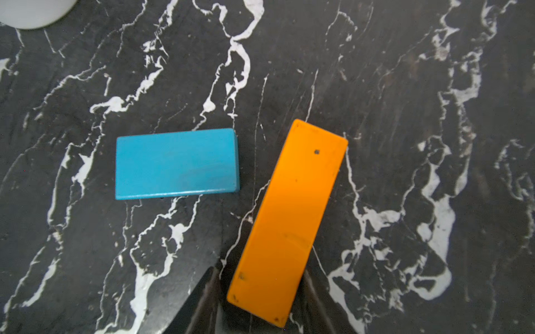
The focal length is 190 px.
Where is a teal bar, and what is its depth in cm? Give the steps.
Location: (176, 163)
Endpoints: (115, 168), (238, 159)
Span in pixels = √((238 − 115)² + (168 − 159)²) = 123 px
Real span ≈ 5.8 cm
Distance from the camera = focal length × real span ÷ span in pixels = 190 × 5.8 ÷ 123 = 9.0 cm
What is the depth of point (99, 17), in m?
0.12
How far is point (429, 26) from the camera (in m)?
0.11
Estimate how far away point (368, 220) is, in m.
0.10
